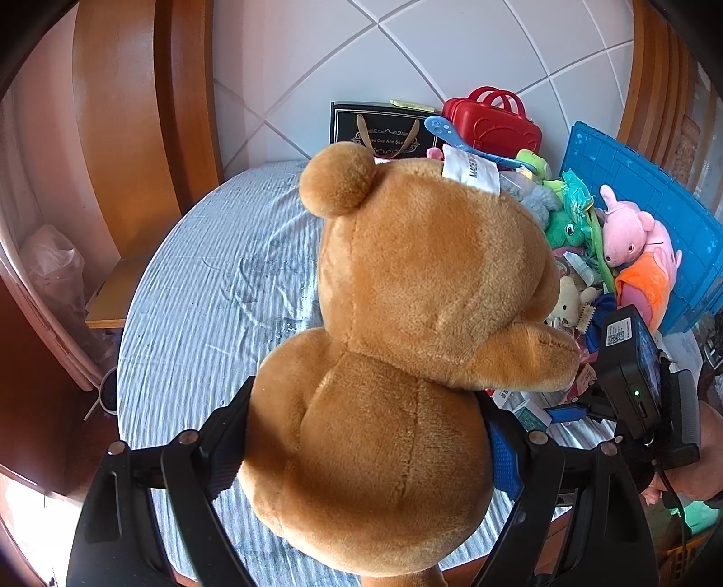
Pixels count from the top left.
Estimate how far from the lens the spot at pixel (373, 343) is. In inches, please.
Approximately 3.6 inches.

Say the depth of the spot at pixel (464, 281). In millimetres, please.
It's about 80 millimetres away.

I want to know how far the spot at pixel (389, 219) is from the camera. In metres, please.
About 0.083 metres.

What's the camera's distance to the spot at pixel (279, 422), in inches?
Somewhere near 3.3 inches.

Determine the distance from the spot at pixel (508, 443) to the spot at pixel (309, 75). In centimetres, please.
About 82.7 centimetres, straight-line.

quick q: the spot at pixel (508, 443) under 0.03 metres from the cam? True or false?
False

